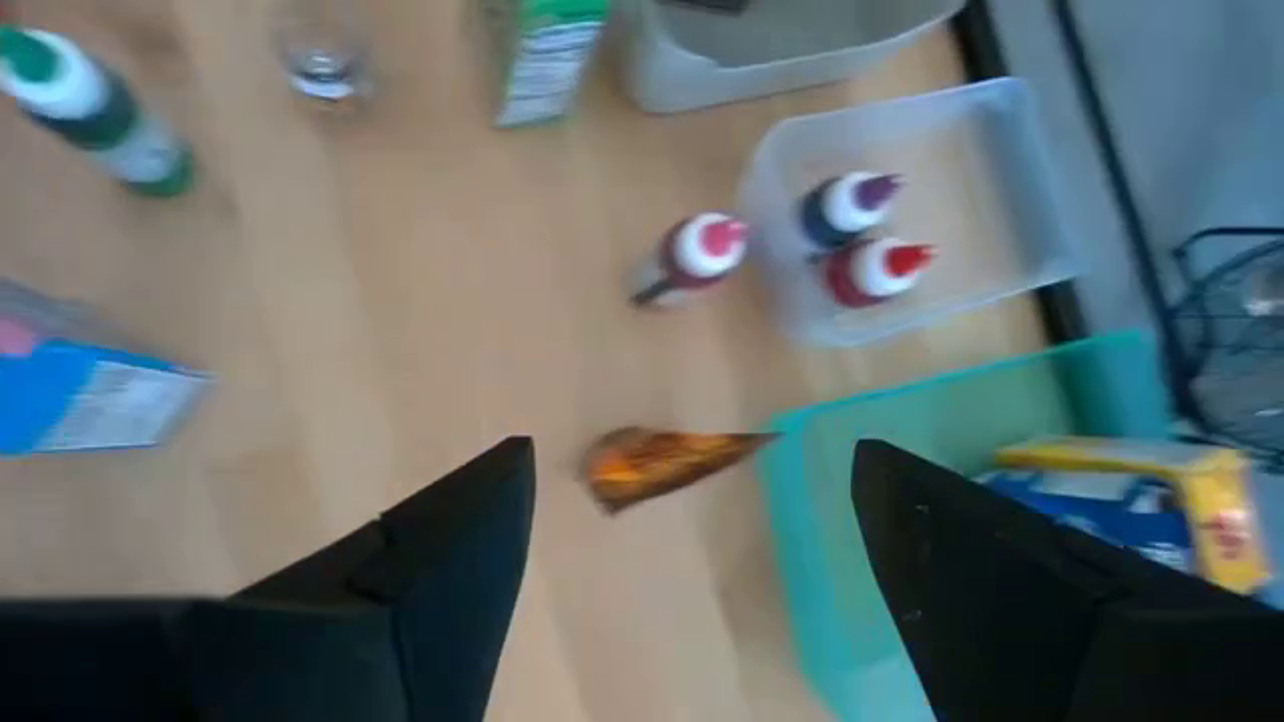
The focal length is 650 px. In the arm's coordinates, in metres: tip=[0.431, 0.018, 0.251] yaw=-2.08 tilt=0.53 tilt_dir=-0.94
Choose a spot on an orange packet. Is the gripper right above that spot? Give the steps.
Orange packet: pixel (653, 462)
Spot straight below the gripper: (544, 446)
Offset right in the picture: about 0.041 m
Offset up in the picture: about -0.006 m
Picture right, in the arm's axes = (cos(yaw), sin(yaw)) = (cos(-2.08), sin(-2.08)) = (-0.487, -0.873)
Picture up, in the arm's axes = (-sin(yaw), cos(yaw)) = (0.873, -0.487)
Move = offset right * picture right + offset up * picture up = 0.041 * (-0.487, -0.873) + (-0.006) * (0.873, -0.487) = (-0.025, -0.033) m
New position = tip + move = (0.431, 0.018) + (-0.025, -0.033) = (0.406, -0.015) m
Length of the move = sqrt((-0.025)^2 + (-0.033)^2) = 0.041 m
Lined up (within 0.02 m)? 0.041 >= 0.02, so no
